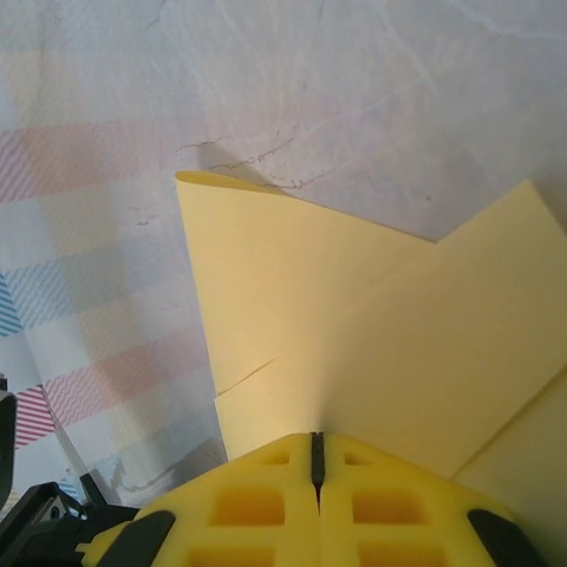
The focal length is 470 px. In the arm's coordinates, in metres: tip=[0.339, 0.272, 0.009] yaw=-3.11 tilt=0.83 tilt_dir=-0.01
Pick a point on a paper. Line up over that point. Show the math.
Paper: pixel (414, 331)
Where the gripper would land: (329, 453)
Gap right in the image ≈ 0.018 m
Gap up in the image ≈ 0.037 m
Image right, in the arm's axes = (cos(yaw), sin(yaw)) = (cos(-3.11), sin(-3.11)) = (-1.000, -0.032)
Image up, in the arm's axes = (-sin(yaw), cos(yaw)) = (0.032, -1.000)
Move = gap right * image right + gap up * image up = 0.018 * (-1.000, -0.032) + 0.037 * (0.032, -1.000) = (-0.017, -0.038) m
New position = tip + move = (0.339, 0.272) + (-0.017, -0.038) = (0.322, 0.234) m
Distance to move = sqrt((-0.017)^2 + (-0.038)^2) = 0.042 m
Lined up to begin with (within 0.02 m)? 0.042 >= 0.02, so no
